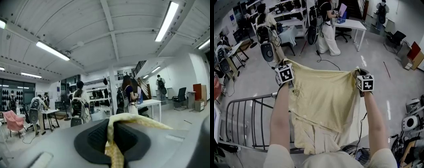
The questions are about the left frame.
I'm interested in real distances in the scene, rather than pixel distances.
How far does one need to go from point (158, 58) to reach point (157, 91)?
2.081 meters

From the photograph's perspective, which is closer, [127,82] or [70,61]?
[127,82]

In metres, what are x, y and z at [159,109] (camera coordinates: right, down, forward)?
(1.586, 0.714, 1.283)

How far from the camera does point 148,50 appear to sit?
88.00 inches

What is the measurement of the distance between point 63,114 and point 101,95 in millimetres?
3376

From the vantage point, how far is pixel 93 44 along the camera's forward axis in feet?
6.370

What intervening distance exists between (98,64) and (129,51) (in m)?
1.639

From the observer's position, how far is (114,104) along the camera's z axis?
2563 millimetres

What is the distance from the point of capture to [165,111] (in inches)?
74.25

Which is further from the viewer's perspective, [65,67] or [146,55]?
[65,67]

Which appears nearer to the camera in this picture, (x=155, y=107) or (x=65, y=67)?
(x=155, y=107)

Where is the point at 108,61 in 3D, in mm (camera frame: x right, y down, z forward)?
(162, -1138, 3008)

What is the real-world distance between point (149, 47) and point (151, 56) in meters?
0.620

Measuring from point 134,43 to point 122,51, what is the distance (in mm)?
620

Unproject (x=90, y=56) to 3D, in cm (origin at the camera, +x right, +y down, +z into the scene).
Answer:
(-62.5, -121.4, 260.5)

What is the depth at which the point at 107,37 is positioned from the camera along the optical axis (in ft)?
5.561

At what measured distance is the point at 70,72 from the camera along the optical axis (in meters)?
3.685

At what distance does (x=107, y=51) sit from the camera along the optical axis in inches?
92.43

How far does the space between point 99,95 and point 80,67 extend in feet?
6.093

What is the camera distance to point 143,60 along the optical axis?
2567 mm

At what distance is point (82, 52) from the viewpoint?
227.4 centimetres

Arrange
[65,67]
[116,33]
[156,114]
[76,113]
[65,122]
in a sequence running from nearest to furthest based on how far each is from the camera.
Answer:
[76,113] → [116,33] → [156,114] → [65,122] → [65,67]

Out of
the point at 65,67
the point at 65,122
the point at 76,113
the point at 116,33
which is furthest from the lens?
the point at 65,67
